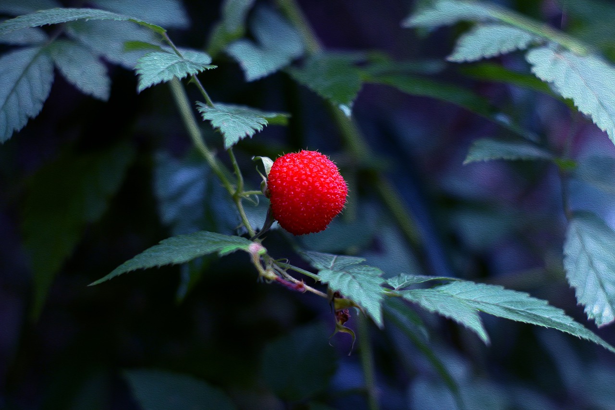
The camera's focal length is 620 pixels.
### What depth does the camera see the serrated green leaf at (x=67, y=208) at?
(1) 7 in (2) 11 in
(1)

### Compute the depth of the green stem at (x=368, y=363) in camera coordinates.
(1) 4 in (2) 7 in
(2)

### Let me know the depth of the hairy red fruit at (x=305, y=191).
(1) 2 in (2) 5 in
(2)

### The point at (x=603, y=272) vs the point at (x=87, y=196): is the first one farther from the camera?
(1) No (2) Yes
(1)

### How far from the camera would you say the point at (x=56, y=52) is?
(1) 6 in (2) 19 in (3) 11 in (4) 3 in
(1)

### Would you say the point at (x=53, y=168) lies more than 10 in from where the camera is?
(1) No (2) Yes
(1)

